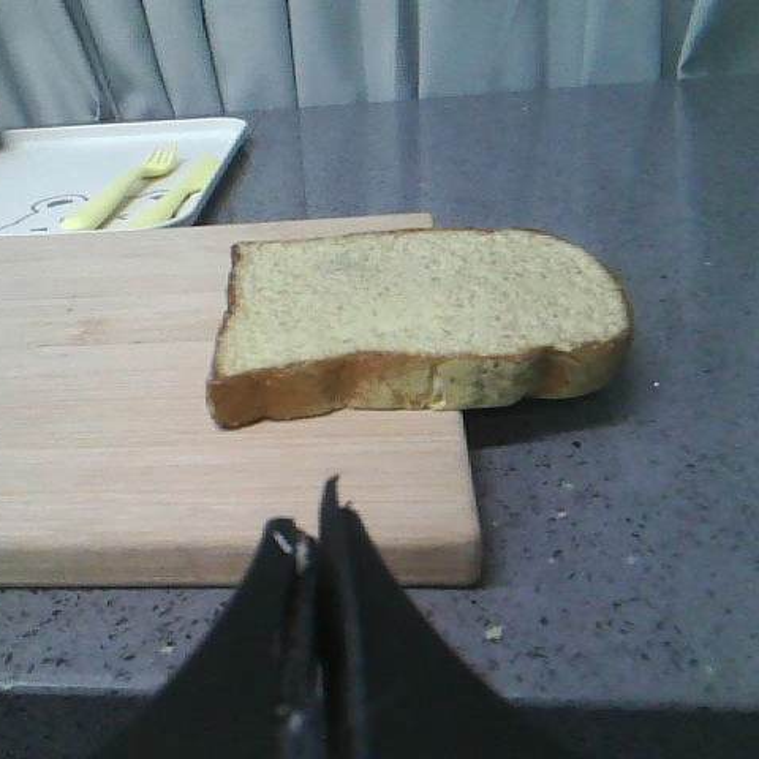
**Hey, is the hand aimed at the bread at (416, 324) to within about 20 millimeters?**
No

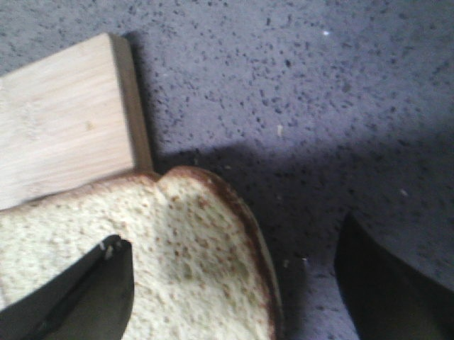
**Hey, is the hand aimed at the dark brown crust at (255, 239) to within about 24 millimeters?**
Yes

